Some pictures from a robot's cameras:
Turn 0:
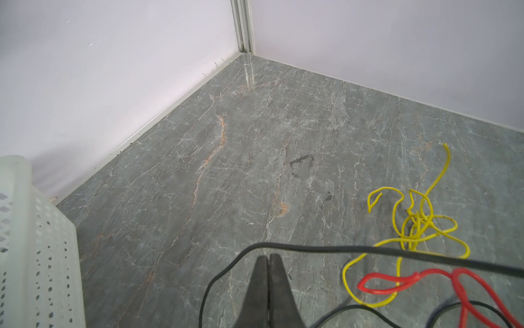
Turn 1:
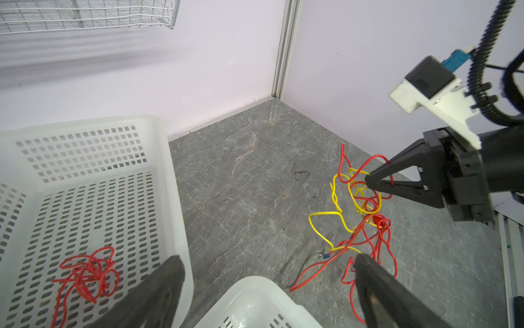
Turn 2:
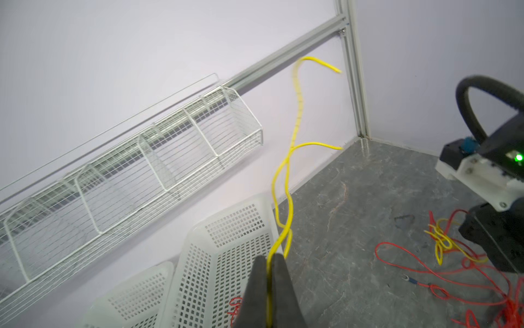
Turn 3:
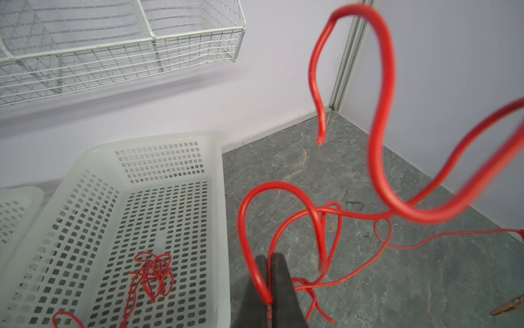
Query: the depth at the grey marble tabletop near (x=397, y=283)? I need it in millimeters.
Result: 315 mm.
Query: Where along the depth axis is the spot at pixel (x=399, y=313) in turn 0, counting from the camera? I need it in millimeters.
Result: 187 mm.
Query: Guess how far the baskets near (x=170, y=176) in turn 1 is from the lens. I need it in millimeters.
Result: 273 mm.
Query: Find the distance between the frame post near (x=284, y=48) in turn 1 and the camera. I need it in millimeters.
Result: 648 mm.
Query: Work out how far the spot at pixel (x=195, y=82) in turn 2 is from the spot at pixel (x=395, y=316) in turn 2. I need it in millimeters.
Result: 567 mm.
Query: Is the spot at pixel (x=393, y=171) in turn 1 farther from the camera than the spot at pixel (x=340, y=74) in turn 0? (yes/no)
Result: No.
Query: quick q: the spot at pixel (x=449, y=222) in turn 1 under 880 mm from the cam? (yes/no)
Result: Yes.
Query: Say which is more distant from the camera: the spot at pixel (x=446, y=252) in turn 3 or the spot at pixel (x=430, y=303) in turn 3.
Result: The spot at pixel (x=446, y=252) in turn 3.
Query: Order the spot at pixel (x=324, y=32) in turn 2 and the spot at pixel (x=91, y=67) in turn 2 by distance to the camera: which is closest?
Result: The spot at pixel (x=91, y=67) in turn 2.
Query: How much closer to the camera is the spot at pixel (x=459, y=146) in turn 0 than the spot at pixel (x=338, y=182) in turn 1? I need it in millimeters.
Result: 168 mm.
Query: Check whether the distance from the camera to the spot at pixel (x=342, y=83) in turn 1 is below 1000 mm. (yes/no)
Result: Yes.
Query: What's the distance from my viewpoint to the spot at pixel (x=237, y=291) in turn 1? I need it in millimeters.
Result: 188 mm.
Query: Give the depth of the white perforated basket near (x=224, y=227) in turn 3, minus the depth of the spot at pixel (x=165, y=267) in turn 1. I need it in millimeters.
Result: 183 mm.
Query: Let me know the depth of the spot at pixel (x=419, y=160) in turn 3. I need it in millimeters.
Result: 536 mm.
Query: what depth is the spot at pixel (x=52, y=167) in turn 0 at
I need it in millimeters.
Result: 295 mm.
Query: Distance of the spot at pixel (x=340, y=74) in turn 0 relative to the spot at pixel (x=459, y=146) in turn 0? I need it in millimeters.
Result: 276 mm.
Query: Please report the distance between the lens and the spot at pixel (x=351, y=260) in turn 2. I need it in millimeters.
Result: 405 mm.
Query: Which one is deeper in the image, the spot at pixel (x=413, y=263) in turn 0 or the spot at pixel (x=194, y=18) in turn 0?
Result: The spot at pixel (x=194, y=18) in turn 0.
